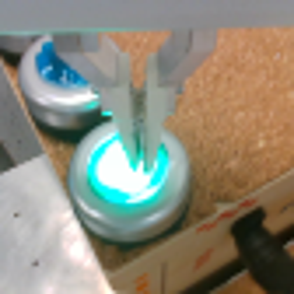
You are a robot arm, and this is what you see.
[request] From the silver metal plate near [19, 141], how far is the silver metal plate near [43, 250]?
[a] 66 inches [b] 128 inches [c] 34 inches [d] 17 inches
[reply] c
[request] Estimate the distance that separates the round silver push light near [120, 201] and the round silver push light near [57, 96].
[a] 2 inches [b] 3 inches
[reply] b
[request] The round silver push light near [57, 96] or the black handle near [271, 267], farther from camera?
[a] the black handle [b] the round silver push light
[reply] a
